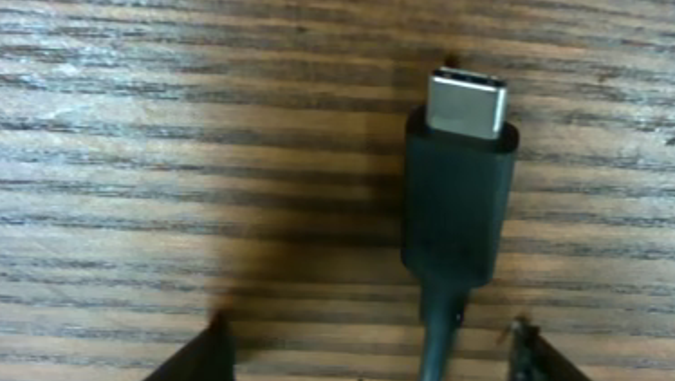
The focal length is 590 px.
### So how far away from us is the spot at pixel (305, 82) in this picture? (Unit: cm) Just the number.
6.5

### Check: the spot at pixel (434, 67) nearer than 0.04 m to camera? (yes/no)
no

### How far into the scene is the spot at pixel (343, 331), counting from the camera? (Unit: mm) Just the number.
96

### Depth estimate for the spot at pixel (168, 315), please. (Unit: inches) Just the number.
3.7

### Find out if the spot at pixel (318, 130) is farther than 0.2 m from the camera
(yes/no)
no

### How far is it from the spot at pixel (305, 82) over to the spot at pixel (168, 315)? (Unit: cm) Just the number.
4.9

